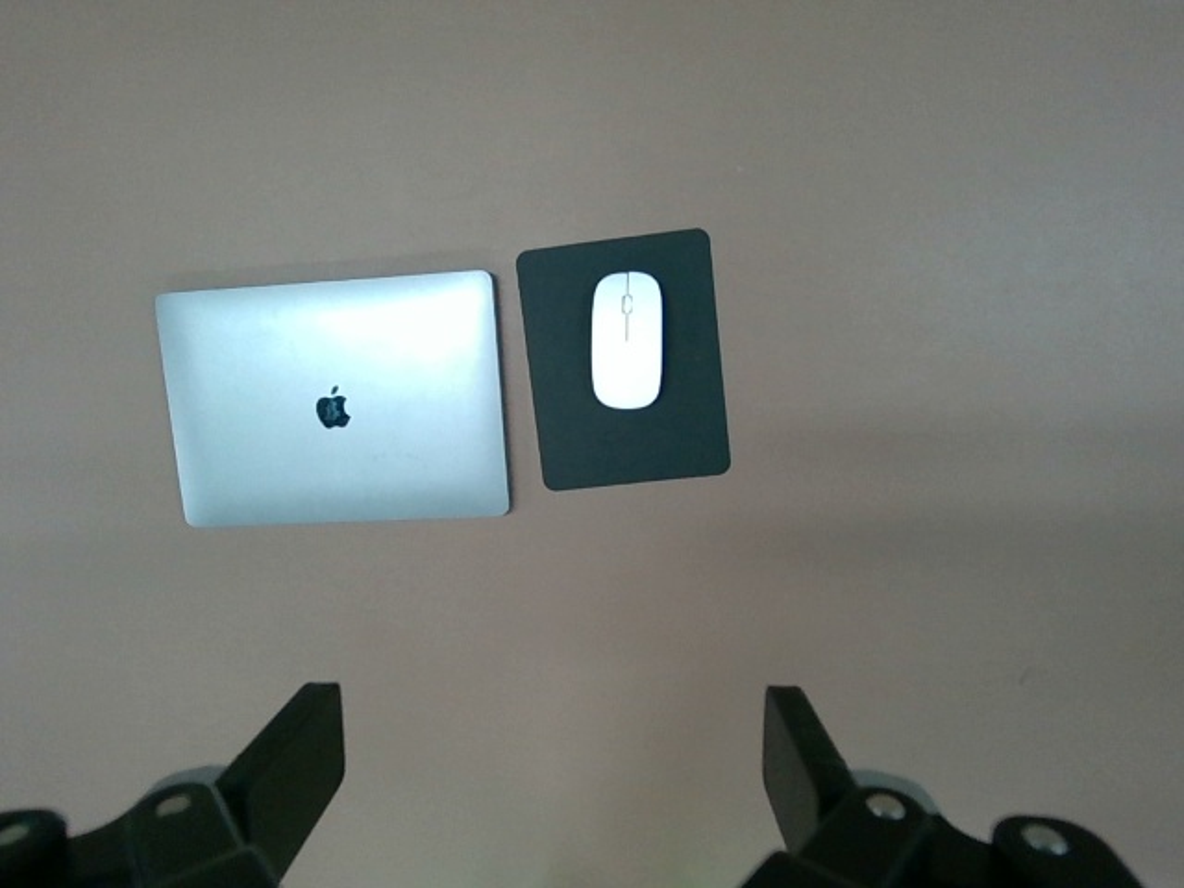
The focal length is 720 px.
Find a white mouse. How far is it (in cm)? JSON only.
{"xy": [626, 304], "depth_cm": 59.3}
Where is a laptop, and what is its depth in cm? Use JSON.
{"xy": [330, 398], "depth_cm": 63.1}
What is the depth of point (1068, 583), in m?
0.617
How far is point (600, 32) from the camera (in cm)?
57.9
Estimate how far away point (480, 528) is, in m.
0.646
